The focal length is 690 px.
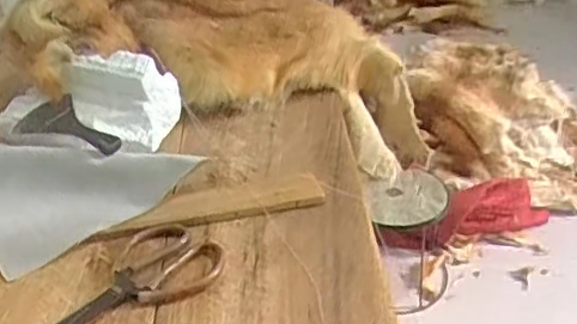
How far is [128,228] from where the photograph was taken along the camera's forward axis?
0.687 metres

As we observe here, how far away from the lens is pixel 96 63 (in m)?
0.847

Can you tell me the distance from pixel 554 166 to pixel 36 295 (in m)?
1.989

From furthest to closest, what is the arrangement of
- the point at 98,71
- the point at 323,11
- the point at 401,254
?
the point at 401,254, the point at 323,11, the point at 98,71

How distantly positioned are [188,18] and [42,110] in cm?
24.3

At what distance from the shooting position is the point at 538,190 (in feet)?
7.201

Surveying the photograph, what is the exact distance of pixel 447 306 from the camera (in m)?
1.805

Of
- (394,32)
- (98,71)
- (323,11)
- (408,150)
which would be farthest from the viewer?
(394,32)

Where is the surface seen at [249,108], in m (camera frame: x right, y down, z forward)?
(-0.051, -0.071, 0.903)

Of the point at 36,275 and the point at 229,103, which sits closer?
the point at 36,275

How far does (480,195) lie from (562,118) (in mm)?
569

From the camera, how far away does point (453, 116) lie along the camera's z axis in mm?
2090

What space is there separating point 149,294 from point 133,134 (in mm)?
244

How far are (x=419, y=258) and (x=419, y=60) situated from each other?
28.45 inches

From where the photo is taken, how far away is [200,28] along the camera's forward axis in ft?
3.050

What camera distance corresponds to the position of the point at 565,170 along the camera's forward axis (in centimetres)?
231.6

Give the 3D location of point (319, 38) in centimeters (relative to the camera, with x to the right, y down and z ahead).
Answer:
(4.1, -16.5, 92.7)

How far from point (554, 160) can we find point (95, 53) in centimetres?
184.1

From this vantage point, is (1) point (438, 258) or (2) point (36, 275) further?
(1) point (438, 258)

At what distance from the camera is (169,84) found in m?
0.832

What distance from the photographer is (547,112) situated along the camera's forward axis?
7.938 ft

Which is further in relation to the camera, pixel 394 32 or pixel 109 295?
pixel 394 32

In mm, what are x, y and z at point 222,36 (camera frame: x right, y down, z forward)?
(-89, -168, 918)
